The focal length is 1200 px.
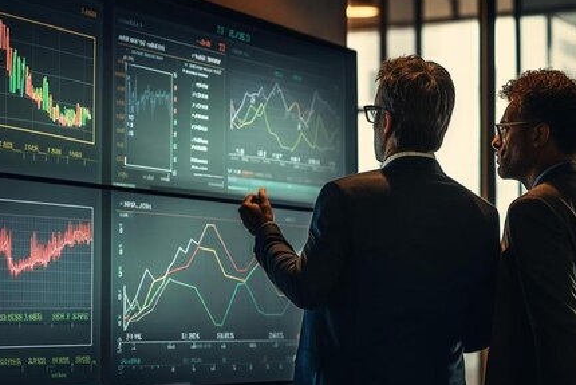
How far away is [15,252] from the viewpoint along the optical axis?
2707mm

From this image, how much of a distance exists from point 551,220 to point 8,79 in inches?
50.2

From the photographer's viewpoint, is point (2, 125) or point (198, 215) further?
point (198, 215)

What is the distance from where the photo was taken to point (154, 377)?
3.11 meters

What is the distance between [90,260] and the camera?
292 centimetres

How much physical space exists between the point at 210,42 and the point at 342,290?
996 millimetres

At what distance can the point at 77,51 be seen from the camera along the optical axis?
2.92m

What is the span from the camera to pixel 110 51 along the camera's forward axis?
3.02 m

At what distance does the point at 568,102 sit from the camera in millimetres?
2926

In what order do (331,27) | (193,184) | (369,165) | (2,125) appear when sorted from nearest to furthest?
(2,125), (193,184), (331,27), (369,165)

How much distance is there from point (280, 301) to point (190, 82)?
0.74 meters

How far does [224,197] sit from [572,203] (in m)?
1.02

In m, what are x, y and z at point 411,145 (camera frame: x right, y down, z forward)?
(0.29, -0.11, 2.78)

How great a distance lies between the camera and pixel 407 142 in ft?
9.12

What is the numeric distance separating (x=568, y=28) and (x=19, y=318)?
5.04 m

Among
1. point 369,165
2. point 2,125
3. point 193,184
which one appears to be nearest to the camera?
point 2,125

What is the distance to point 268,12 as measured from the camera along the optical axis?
12.7 ft

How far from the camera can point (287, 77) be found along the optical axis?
12.0 feet

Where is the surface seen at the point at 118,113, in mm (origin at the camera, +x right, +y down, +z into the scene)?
(-430, -200, 3029)

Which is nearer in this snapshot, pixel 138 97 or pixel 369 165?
pixel 138 97

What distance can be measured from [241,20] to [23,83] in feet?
3.02

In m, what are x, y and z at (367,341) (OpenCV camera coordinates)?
(0.18, 0.33, 2.67)

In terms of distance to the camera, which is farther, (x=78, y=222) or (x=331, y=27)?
(x=331, y=27)
